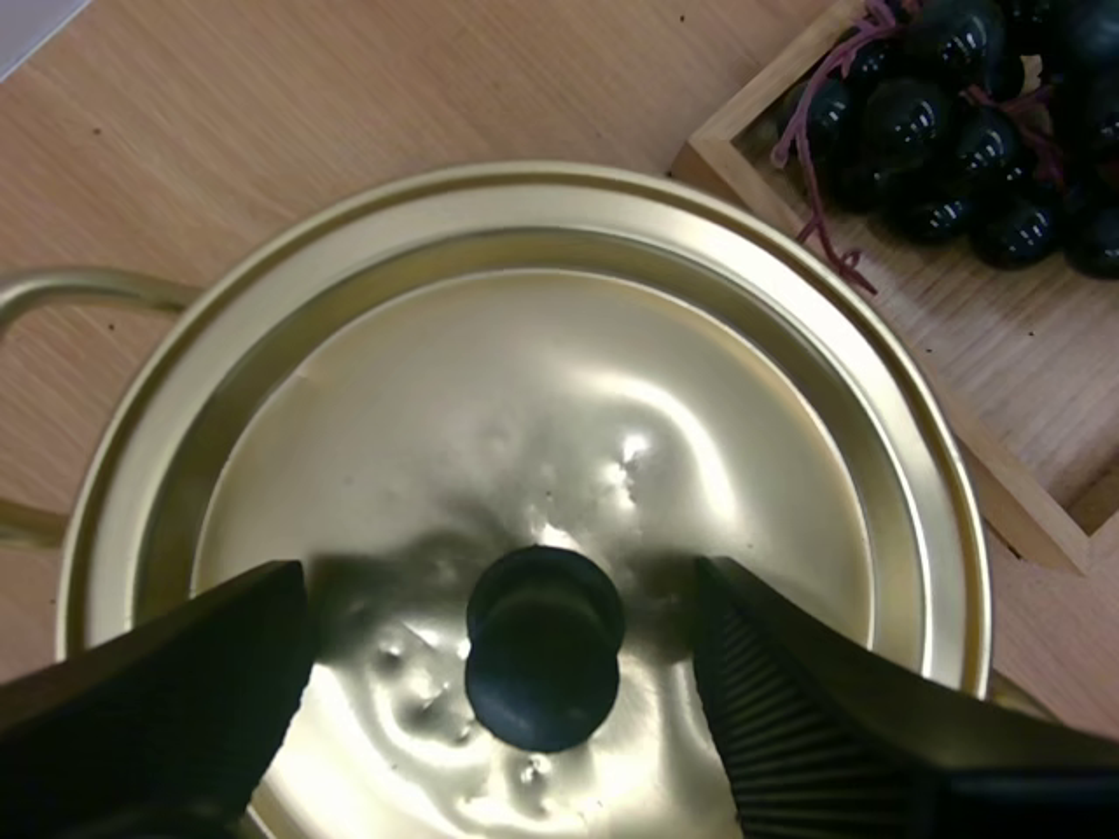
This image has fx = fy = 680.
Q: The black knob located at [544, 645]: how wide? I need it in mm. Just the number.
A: 22
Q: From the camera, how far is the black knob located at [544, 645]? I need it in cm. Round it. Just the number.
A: 10
